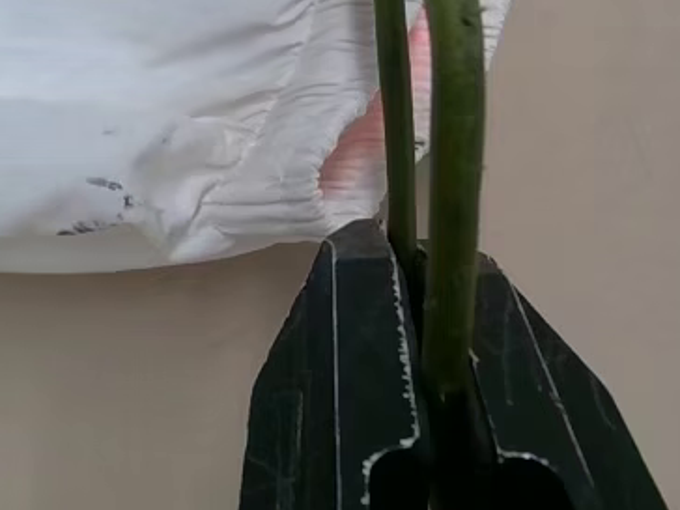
Q1. Can you tell me which is farther away, the spot at (x=499, y=436) or the spot at (x=260, y=73)?
A1. spot at (x=260, y=73)

Q2. is the spot at (x=524, y=359) closer than 200mm to the camera
A2. yep

Q3. How far from the spot at (x=200, y=17) is the spot at (x=122, y=56)? Measure in mm. Leave out the unit.
A3. 15

Q4. Guess how far the spot at (x=122, y=56) is from the lens. Measure in mm. Leave out the unit.
A4. 124

Q5. How long would a straight line from the spot at (x=260, y=73) to the spot at (x=215, y=228) be? Measure in mm. Leave out the unit.
A5. 29

Q6. Measure the spot at (x=499, y=436) to the spot at (x=524, y=359), straight line. Measure in mm. Leave out the unit.
A6. 9

Q7. Less than 80mm between the lens and the spot at (x=200, y=17)?
A7. nope

